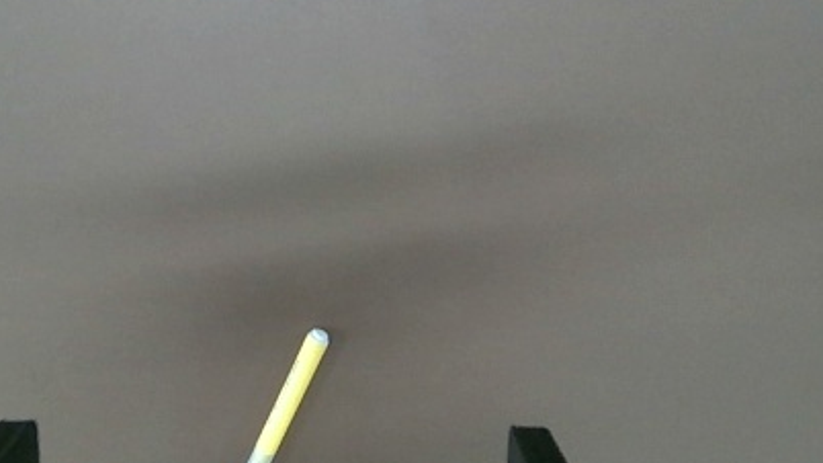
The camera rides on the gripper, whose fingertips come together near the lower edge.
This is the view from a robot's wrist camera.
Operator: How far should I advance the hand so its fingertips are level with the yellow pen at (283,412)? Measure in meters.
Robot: Looks like 0.379 meters.
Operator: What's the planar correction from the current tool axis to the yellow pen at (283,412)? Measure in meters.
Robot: Go 0.020 meters to the left and 0.161 meters down.
